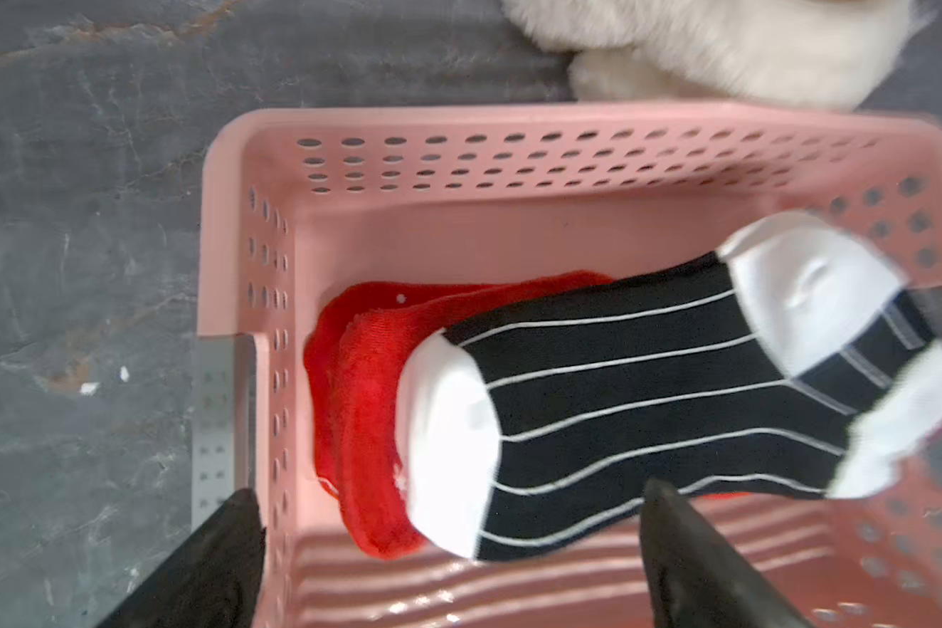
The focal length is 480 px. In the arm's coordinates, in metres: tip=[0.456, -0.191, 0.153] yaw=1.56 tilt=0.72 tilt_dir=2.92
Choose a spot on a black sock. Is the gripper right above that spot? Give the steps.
Black sock: at (642, 403)
Where the gripper would land: (417, 460)
Offset right in the picture ~ 0.081 m
Offset up in the picture ~ 0.016 m
Picture right, in the arm's axes = (cos(yaw), sin(yaw)) = (cos(1.56), sin(1.56)) = (0.011, 1.000)
Picture up, in the arm's axes = (-sin(yaw), cos(yaw)) = (-1.000, 0.011)
Move = offset right * picture right + offset up * picture up = 0.081 * (0.011, 1.000) + 0.016 * (-1.000, 0.011) = (-0.015, 0.081) m
New position = tip + move = (0.456, -0.191) + (-0.015, 0.081) = (0.441, -0.110) m
Length of the move = sqrt((-0.015)**2 + 0.081**2) = 0.082 m
Lined up (within 0.02 m)? 0.082 >= 0.02, so no
